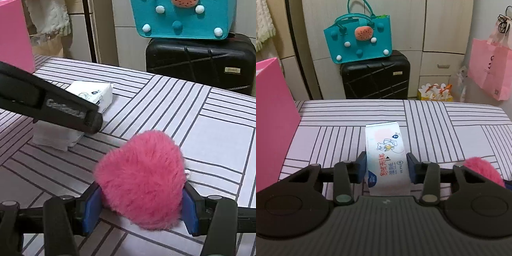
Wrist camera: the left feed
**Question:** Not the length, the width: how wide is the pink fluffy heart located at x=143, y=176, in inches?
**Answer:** 1.9

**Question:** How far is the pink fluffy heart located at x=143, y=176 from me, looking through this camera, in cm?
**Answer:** 13.1

